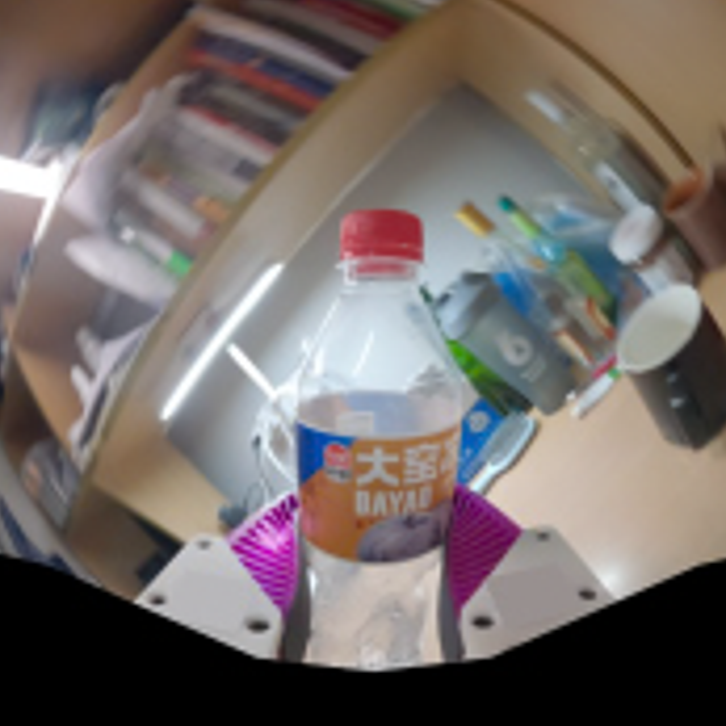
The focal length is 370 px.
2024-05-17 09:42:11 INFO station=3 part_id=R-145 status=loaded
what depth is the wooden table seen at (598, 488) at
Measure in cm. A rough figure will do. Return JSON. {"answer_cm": 28}
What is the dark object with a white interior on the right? It is a cup.
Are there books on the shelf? Yes, there are.
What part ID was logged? The logged part ID is R-145.
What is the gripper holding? A clear plastic bottle
